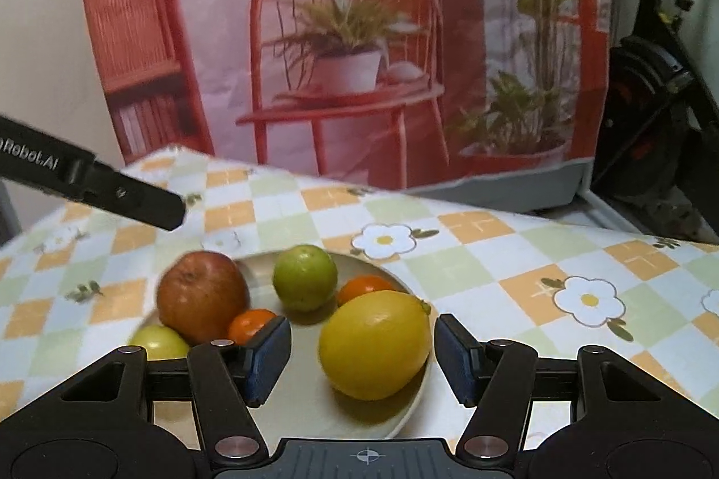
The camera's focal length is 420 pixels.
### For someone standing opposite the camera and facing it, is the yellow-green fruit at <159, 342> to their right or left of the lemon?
right

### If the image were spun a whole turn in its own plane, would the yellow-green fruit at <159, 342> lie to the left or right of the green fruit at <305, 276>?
left

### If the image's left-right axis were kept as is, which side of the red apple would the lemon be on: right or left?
right

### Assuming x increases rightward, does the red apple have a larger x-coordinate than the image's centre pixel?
no

